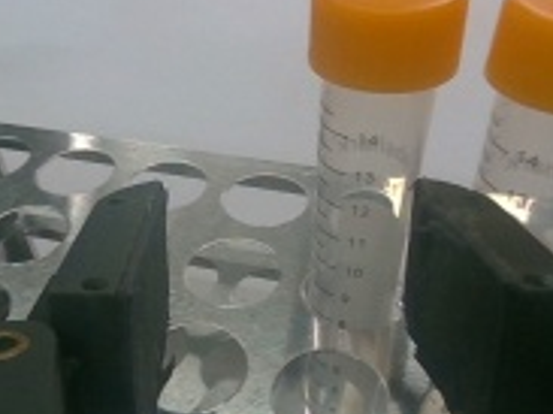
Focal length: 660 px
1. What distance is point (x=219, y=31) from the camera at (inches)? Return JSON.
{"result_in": 15}
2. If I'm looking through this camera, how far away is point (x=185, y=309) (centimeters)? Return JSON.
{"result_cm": 11}
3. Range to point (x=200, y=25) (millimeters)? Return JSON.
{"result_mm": 388}
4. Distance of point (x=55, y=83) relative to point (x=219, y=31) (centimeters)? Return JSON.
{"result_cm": 10}
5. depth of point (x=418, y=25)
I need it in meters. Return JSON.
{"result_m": 0.08}
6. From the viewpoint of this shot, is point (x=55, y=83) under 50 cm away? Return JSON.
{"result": true}
